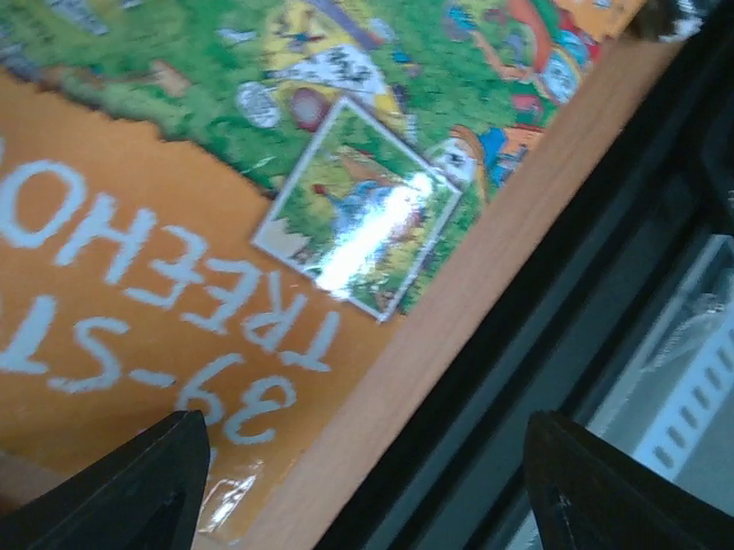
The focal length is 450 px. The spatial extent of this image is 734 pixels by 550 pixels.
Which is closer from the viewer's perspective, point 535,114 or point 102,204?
point 102,204

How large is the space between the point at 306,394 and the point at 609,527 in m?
0.070

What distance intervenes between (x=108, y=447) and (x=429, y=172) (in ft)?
0.320

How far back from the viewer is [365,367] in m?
0.119

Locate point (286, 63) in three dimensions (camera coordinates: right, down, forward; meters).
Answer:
(-0.017, -0.046, 0.097)

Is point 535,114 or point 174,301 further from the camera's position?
point 535,114

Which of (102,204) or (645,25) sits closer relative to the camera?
(102,204)

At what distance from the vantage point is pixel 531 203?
15.0 centimetres

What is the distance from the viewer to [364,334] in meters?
0.116

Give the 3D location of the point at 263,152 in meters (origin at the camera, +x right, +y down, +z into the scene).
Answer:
(-0.022, -0.027, 0.097)

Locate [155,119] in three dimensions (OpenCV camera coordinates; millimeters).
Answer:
(-41, -31, 88)

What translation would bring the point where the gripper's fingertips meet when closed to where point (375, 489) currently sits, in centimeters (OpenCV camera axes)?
(0.3, 3.1, 4.3)

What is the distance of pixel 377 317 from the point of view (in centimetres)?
11.7

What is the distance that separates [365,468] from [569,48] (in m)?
0.138

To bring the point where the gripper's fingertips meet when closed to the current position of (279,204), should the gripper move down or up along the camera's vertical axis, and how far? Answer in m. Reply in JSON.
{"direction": "up", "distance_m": 0.051}

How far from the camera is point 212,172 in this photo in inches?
3.69

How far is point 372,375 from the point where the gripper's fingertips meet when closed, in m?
0.039

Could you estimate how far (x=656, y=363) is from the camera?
187 mm

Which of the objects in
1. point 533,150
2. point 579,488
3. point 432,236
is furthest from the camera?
point 533,150

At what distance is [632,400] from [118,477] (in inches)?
7.54

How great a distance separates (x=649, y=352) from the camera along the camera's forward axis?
7.24 inches

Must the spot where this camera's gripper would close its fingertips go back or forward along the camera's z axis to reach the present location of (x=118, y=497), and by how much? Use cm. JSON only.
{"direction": "back", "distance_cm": 3.2}

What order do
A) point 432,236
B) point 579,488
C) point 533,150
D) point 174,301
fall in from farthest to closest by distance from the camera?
point 533,150 → point 432,236 → point 174,301 → point 579,488

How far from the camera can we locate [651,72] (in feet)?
0.541

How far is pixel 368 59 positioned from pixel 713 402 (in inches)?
8.90

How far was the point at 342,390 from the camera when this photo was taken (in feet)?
0.384

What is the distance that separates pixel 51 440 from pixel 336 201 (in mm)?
78
